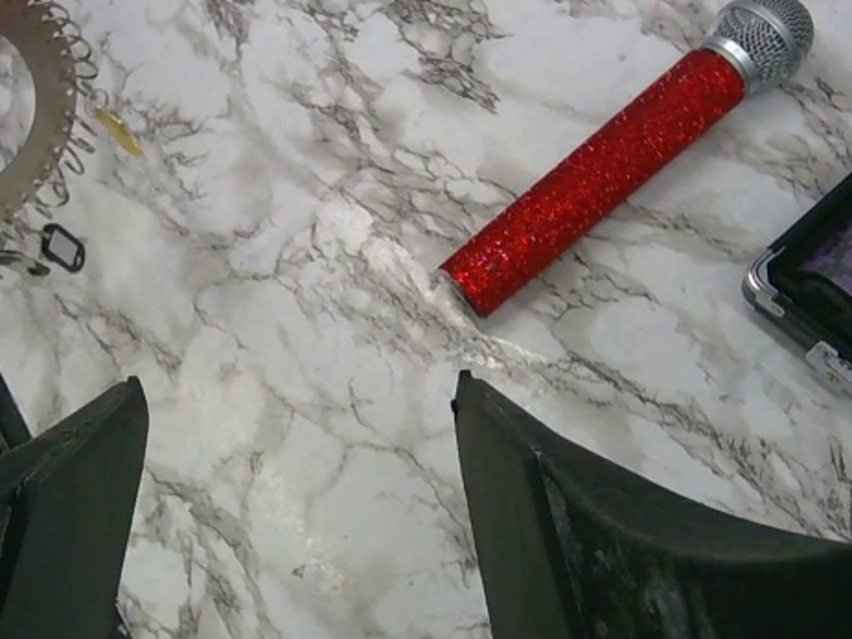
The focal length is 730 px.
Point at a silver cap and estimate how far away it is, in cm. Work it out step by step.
Pixel: (762, 34)
Endpoints: (730, 4), (796, 68)
Size in the image = √((796 - 730)² + (68 - 4)²) = 92 px
Real size ≈ 4.8 cm
Distance = focal length × real size / size in the image = 730 × 4.8 / 92 = 38.1 cm
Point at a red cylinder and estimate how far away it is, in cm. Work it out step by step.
Pixel: (694, 94)
Endpoints: (461, 292), (729, 65)
Size in the image = √((729 - 461)² + (292 - 65)²) = 351 px
Real size ≈ 18.3 cm
Distance = focal length × real size / size in the image = 730 × 18.3 / 351 = 38.1 cm
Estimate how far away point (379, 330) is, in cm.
43.6
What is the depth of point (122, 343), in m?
0.497
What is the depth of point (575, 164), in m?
0.389
